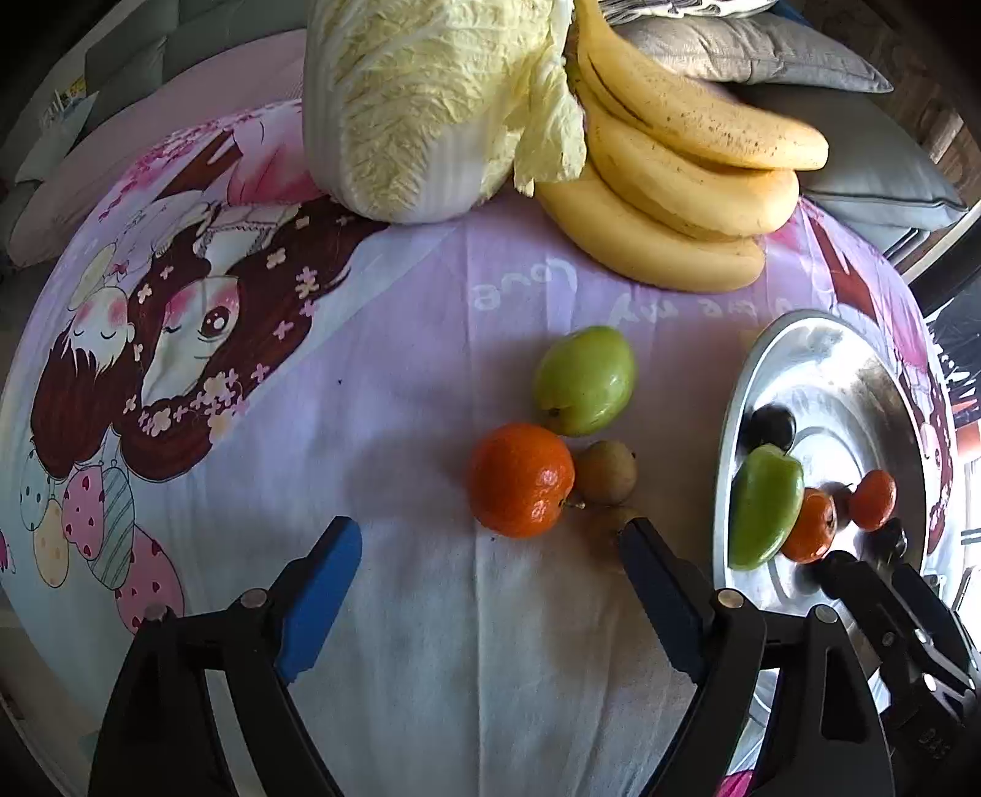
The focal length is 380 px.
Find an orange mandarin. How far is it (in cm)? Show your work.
Location: (523, 480)
Edge pixels: (495, 532), (542, 426)
Size in pixels = sqrt((542 - 495)^2 + (532 - 426)^2) = 116 px
Actual size: about 3.9 cm
Depth = focal length * actual size / size in pixels = 380 * 3.9 / 116 = 12.8 cm
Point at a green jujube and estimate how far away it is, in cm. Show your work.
Location: (582, 380)
Edge pixels: (563, 337), (606, 425)
Size in pixels = sqrt((606 - 563)^2 + (425 - 337)^2) = 98 px
Actual size: about 3.6 cm
Depth = focal length * actual size / size in pixels = 380 * 3.6 / 98 = 14.0 cm
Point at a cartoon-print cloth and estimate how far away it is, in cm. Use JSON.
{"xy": [368, 369], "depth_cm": 15.4}
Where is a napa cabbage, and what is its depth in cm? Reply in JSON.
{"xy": [430, 103], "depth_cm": 9.1}
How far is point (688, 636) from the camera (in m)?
0.064
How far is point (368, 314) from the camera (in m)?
0.161
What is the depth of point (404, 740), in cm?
11.0
